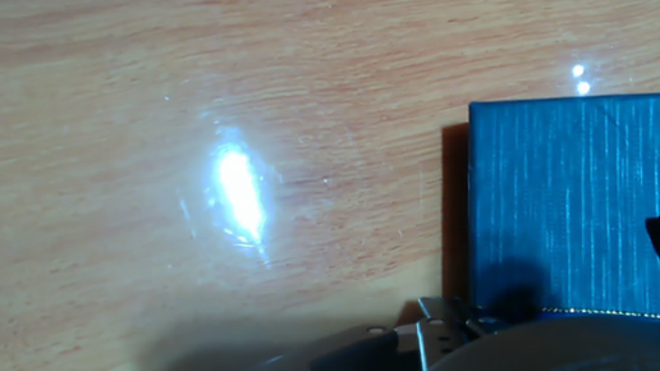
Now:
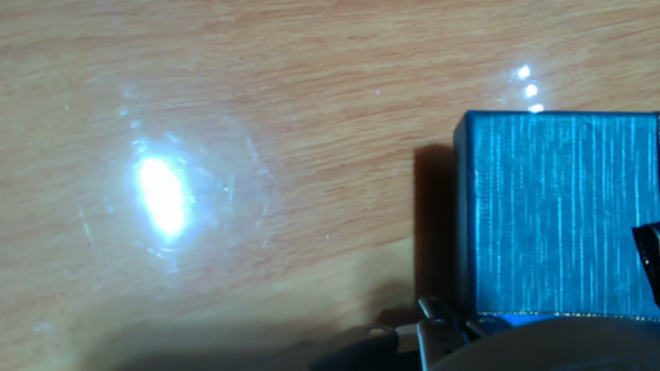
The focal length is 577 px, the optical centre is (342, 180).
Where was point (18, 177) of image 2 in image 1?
[121, 169]
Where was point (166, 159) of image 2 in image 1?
[264, 150]
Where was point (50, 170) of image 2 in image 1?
[152, 162]
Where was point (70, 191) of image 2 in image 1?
[172, 183]
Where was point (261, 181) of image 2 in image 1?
[361, 172]
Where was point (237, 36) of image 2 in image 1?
[333, 22]
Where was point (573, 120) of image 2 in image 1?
moved
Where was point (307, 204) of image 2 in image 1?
[409, 196]
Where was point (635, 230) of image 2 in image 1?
moved
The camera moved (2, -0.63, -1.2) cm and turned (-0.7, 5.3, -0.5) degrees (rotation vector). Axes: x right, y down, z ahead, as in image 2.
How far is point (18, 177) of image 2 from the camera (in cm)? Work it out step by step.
Same point in image 1: (121, 169)
Lens distortion: small
With the camera's turn undone = (121, 169) rotated by (0.7, -5.3, 0.5) degrees = (57, 159)
Parallax in x = 57 - 18 = 39 px
Pixels from centre = 57 - 342 = -285 px
Depth = (focal length * move right - pixels from centre * move ahead) / parallax = (577 * 2 - (-285) * (-1.2)) / 39 = (1154 - 342) / 39 = 812 / 39 = 20.8 cm
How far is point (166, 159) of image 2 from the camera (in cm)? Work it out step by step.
Same point in image 1: (264, 150)
Lens distortion: small
With the camera's turn undone = (264, 150) rotated by (0.7, -5.3, 0.5) degrees = (209, 141)
Parallax in x = 209 - 166 = 43 px
Pixels from centre = 209 - 342 = -133 px
Depth = (focal length * move right - pixels from centre * move ahead) / parallax = (577 * 2 - (-133) * (-1.2)) / 43 = (1154 - 159.6) / 43 = 994.4 / 43 = 23.1 cm
